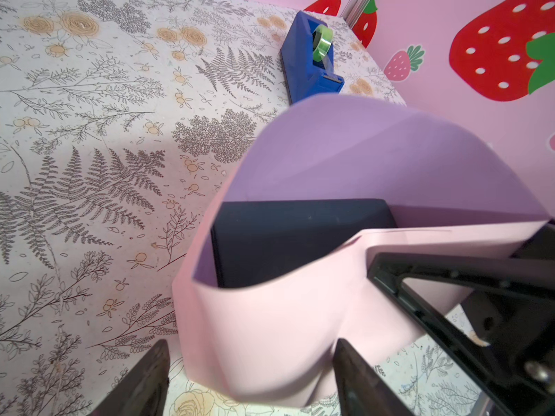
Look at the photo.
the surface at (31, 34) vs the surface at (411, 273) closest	The surface at (411, 273).
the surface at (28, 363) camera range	138 millimetres.
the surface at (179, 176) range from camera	250 millimetres.
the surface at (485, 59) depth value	540 millimetres.
